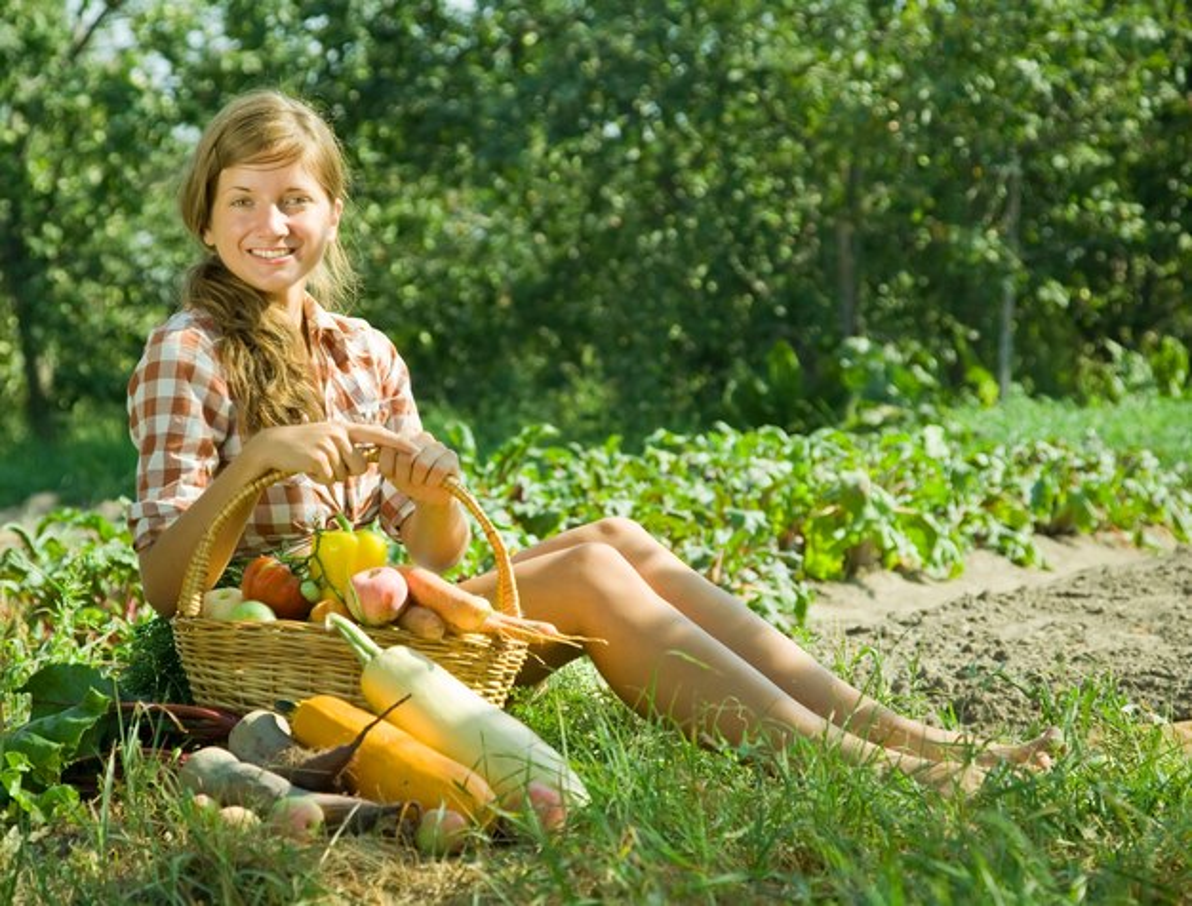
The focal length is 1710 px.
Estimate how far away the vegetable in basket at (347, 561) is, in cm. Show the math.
Endpoints: (322, 589), (381, 534)
True size ≈ 14.7 cm
Size in pixels = √((381 - 322)² + (589 - 534)²) = 81 px
Depth = focal length · true size / size in pixels = 1710 · 14.7 / 81 = 310.3 cm
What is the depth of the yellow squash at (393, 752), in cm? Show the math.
Endpoints: (294, 710), (488, 823)
True size ≈ 36.7 cm
Size in pixels = √((488 - 294)² + (823 - 710)²) = 225 px
Depth = focal length · true size / size in pixels = 1710 · 36.7 / 225 = 278.9 cm
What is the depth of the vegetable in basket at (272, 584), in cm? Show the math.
Endpoints: (244, 569), (311, 608)
True size ≈ 14.2 cm
Size in pixels = √((311 - 244)² + (608 - 569)²) = 78 px
Depth = focal length · true size / size in pixels = 1710 · 14.2 / 78 = 311.3 cm
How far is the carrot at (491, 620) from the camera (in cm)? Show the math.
Endpoints: (397, 567), (575, 645)
True size ≈ 34.3 cm
Size in pixels = √((575 - 397)² + (645 - 567)²) = 194 px
Depth = focal length · true size / size in pixels = 1710 · 34.3 / 194 = 302.3 cm
